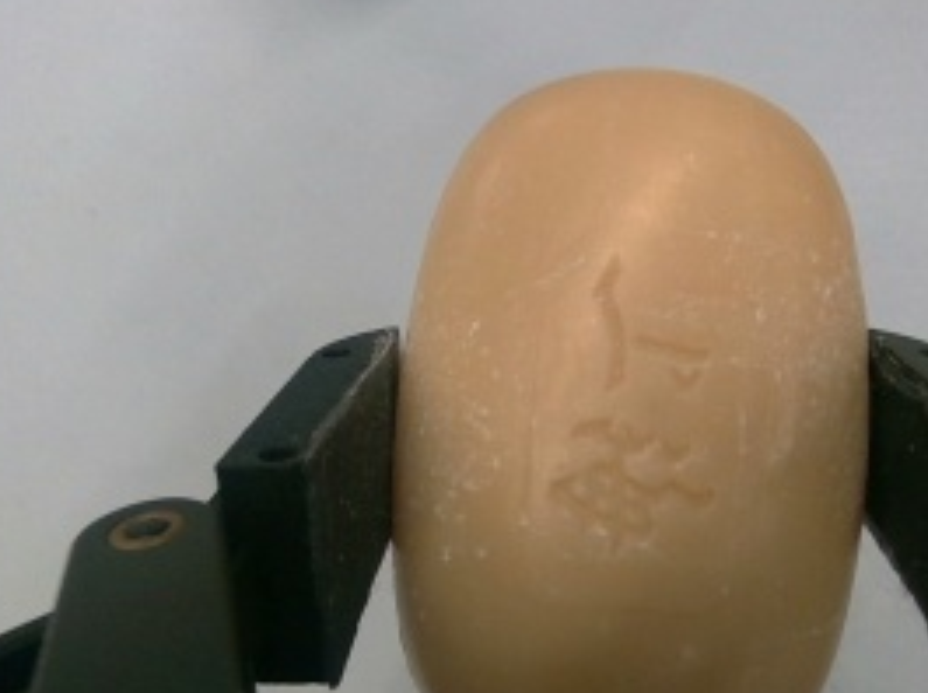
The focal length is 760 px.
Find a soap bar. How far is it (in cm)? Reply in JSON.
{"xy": [632, 393], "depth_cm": 7.7}
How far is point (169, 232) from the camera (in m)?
0.192
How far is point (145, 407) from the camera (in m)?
0.185
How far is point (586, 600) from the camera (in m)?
0.077
